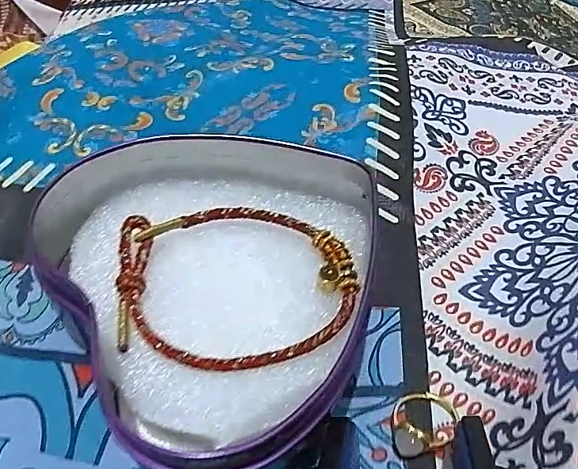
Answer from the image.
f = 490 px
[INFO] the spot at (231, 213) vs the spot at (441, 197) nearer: the spot at (231, 213)
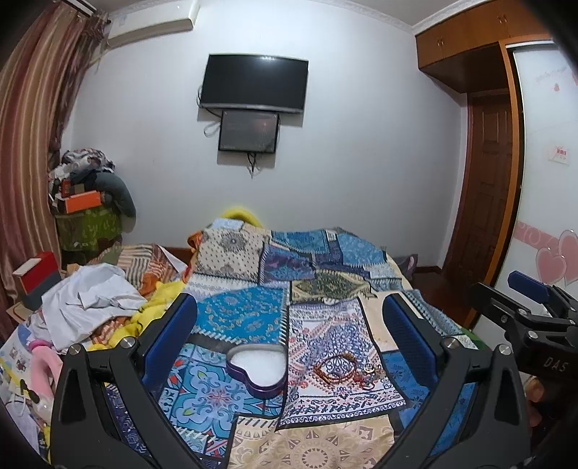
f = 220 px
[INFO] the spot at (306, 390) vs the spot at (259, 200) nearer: the spot at (306, 390)
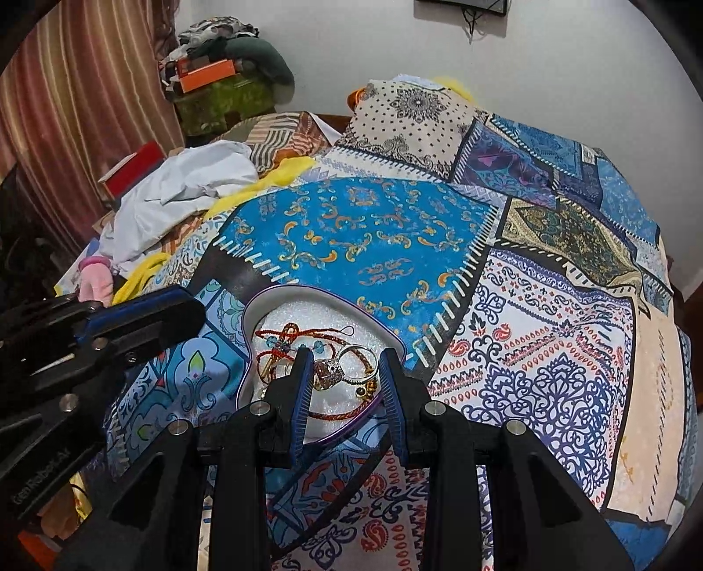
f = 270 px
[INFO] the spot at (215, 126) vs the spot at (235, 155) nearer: the spot at (235, 155)
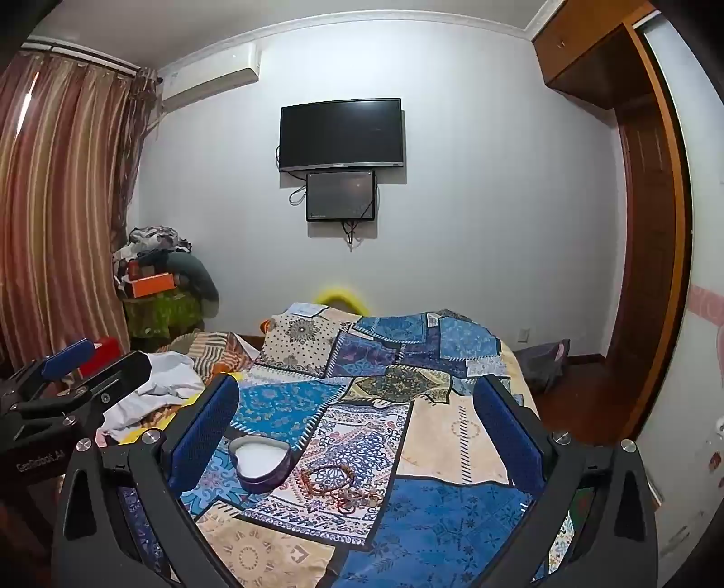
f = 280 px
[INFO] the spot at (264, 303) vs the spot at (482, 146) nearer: the spot at (482, 146)
